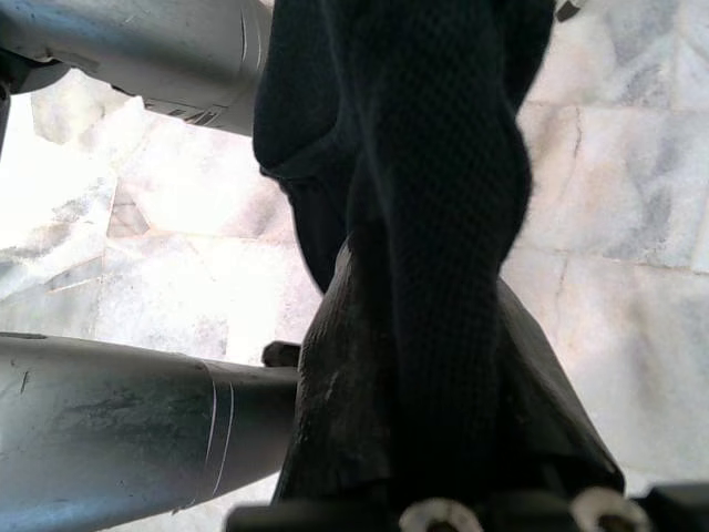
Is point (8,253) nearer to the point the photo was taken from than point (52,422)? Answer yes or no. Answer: no
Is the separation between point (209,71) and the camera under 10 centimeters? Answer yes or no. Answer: no
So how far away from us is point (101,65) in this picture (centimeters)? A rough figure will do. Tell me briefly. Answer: Approximately 24 centimeters.
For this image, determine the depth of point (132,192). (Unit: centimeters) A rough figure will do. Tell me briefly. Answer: Maybe 90 centimeters.
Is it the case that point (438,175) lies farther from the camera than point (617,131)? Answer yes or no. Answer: no
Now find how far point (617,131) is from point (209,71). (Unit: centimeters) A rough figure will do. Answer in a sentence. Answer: They're about 74 centimeters apart.
